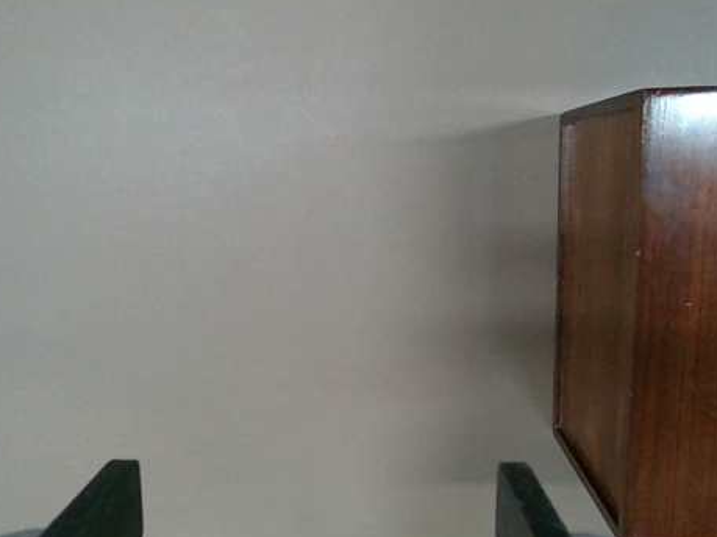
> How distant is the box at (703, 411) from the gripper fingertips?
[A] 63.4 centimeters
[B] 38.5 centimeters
B
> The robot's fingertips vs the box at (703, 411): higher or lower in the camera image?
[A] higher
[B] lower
B
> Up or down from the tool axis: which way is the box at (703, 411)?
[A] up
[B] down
B
